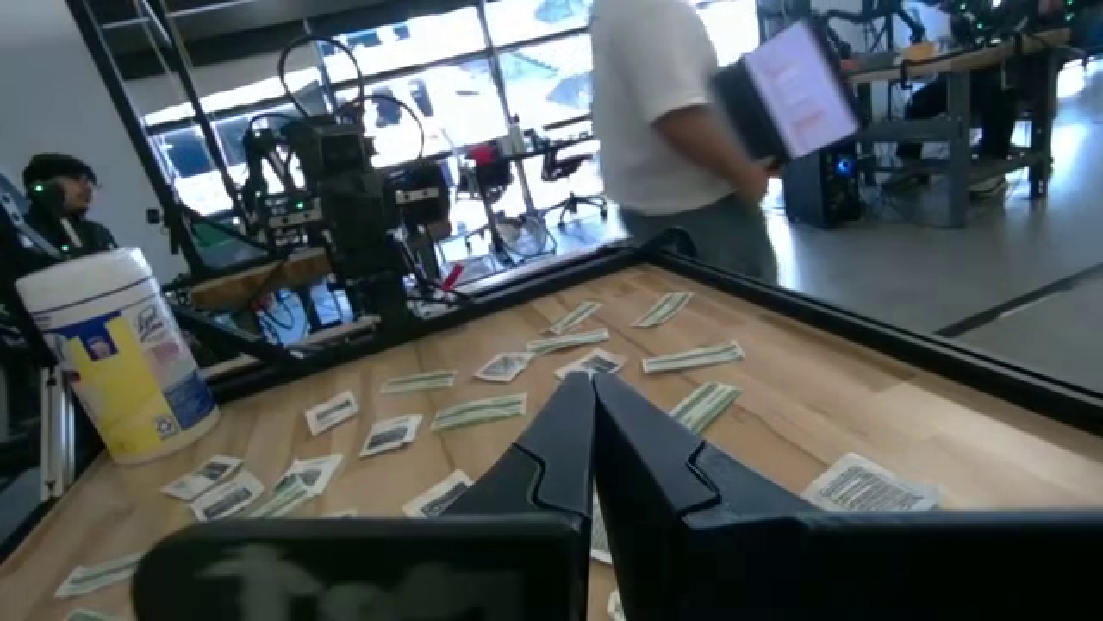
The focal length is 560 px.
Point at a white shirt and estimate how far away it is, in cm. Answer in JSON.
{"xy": [648, 35], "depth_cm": 99.4}
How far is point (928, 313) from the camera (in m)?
2.22
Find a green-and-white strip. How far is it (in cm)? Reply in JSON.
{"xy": [485, 411], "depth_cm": 51.6}
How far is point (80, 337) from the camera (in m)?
0.53
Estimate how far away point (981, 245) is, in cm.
266.5
